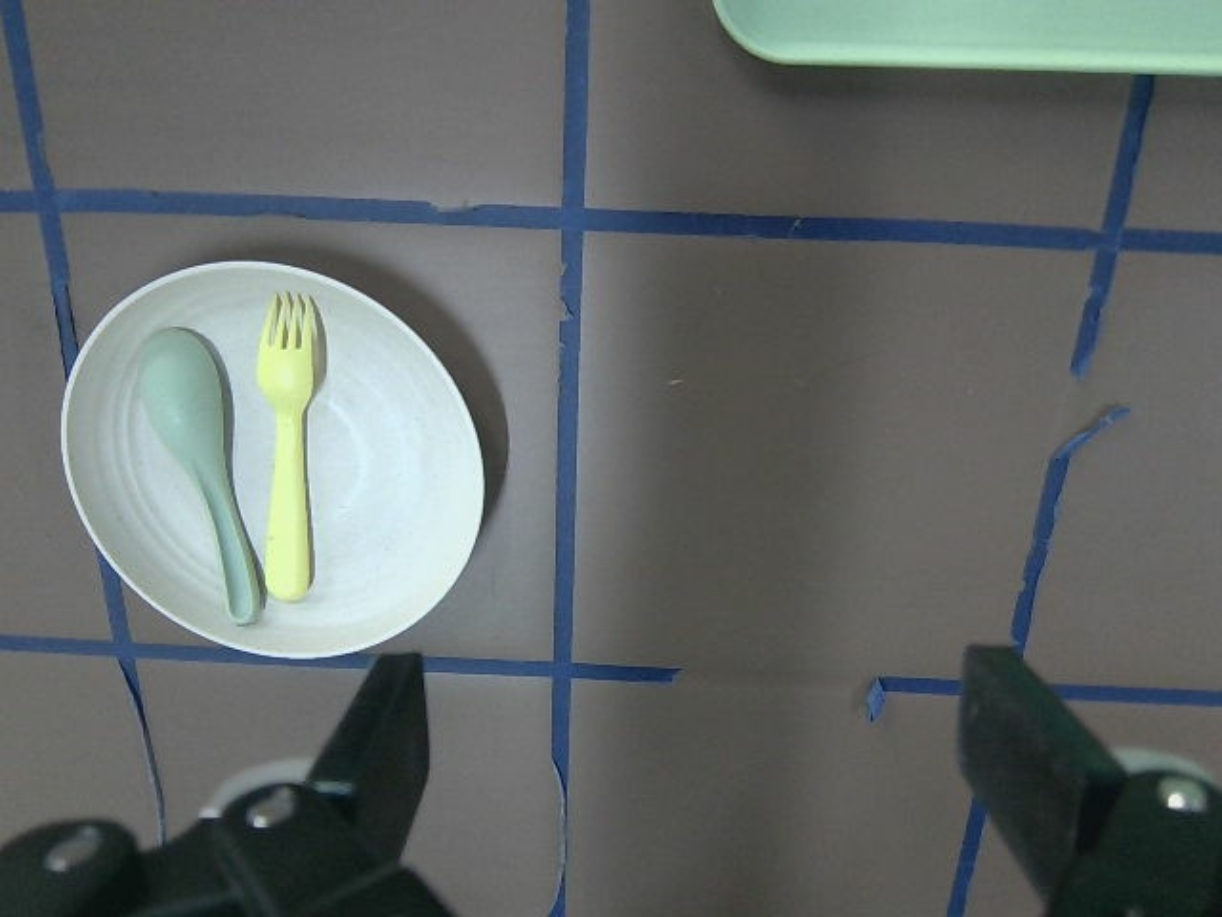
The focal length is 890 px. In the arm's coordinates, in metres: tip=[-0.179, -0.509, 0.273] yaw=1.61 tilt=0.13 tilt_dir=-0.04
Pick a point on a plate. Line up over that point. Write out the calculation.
Plate: at (392, 447)
Going straight down, the gripper lands at: (668, 346)
Error right in the image ≈ -0.137 m
Error up in the image ≈ -0.049 m
Image right, in the arm's axes = (cos(yaw), sin(yaw)) = (cos(1.61), sin(1.61)) = (-0.039, 0.999)
Image up, in the arm's axes = (-sin(yaw), cos(yaw)) = (-0.999, -0.039)
Move = error right × image right + error up × image up = -0.137 × (-0.039, 0.999) + (-0.049) × (-0.999, -0.039) = (0.054, -0.135) m
Goal = tip + move = (-0.179, -0.509) + (0.054, -0.135) = (-0.125, -0.644) m
Length of the move = √(0.054² + (-0.135)²) = 0.145 m
Lined up before moving (within 0.02 m)? 0.145 ≥ 0.02, so no
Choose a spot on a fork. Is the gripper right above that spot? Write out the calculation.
Fork: at (291, 329)
Going straight down, the gripper lands at: (668, 346)
Error right in the image ≈ -0.174 m
Error up in the image ≈ 0.013 m
Image right, in the arm's axes = (cos(yaw), sin(yaw)) = (cos(1.61), sin(1.61)) = (-0.039, 0.999)
Image up, in the arm's axes = (-sin(yaw), cos(yaw)) = (-0.999, -0.039)
Move = error right × image right + error up × image up = -0.174 × (-0.039, 0.999) + 0.013 × (-0.999, -0.039) = (-0.006, -0.174) m
Goal = tip + move = (-0.179, -0.509) + (-0.006, -0.174) = (-0.185, -0.683) m
Length of the move = √((-0.006)² + (-0.174)²) = 0.174 m
Lined up (within 0.02 m)? 0.174 ≥ 0.02, so no
